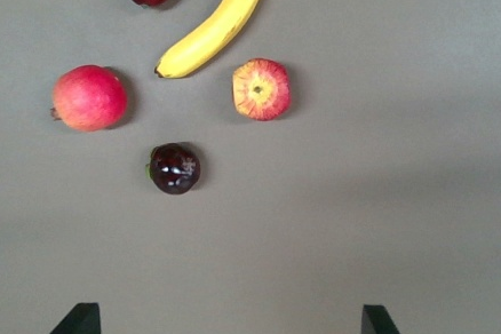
Which side edge of the image, right or left, would the small dark round fruit at (175, 167) reach if pushed sideways along the longest route out? right
If paint floods the photo upward from the bottom, does the small dark round fruit at (175, 167) stay clear of it longer than the banana? no
If the camera turned away from the small dark round fruit at (175, 167) by mistake, from which edge of the view would the small dark round fruit at (175, 167) leave, left or right? left
If you rotated this photo by 180 degrees, would the banana be the lower of the two, compared with the small dark round fruit at (175, 167)? yes
